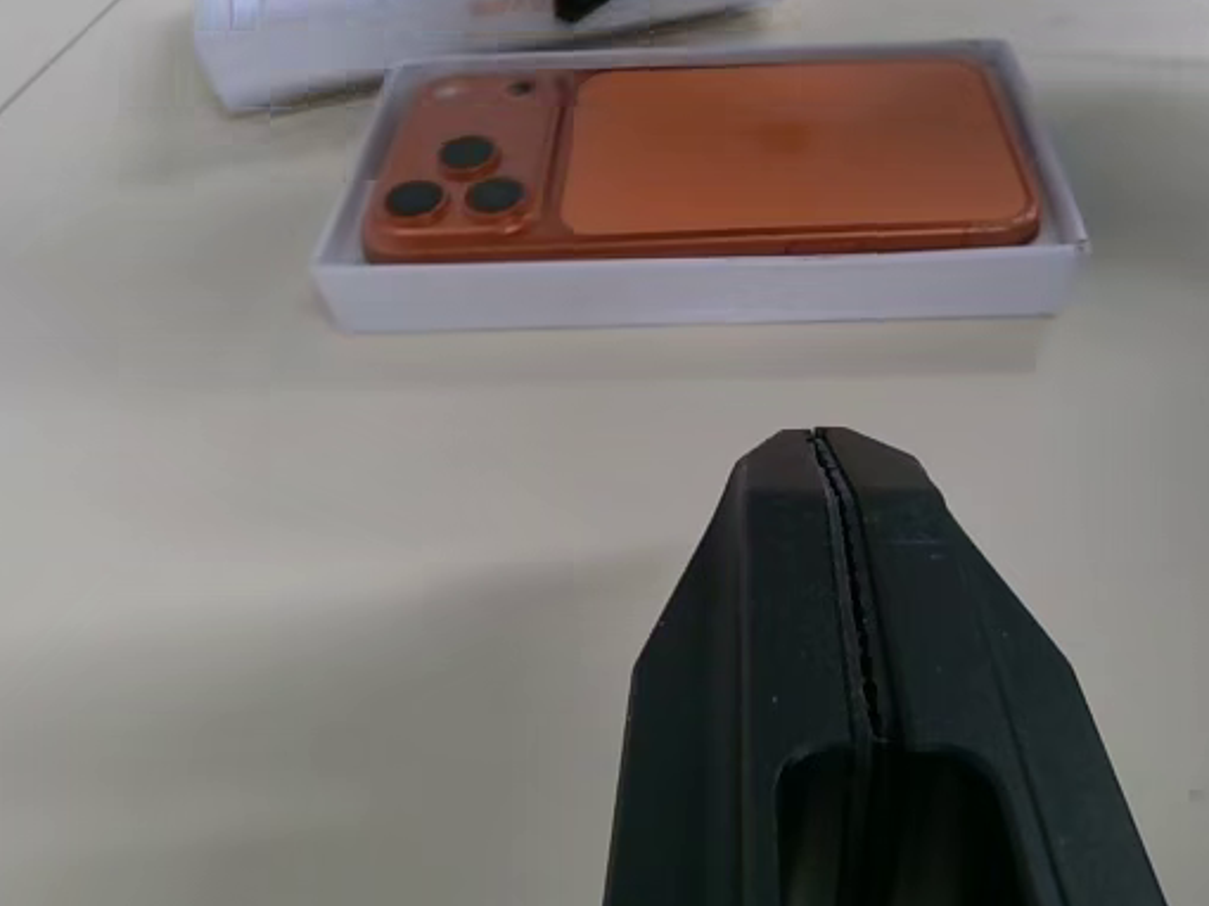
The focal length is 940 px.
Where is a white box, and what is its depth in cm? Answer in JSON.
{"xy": [996, 278], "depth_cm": 21.8}
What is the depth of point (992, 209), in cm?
21.9
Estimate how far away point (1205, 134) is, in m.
0.275
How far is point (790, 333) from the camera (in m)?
0.224
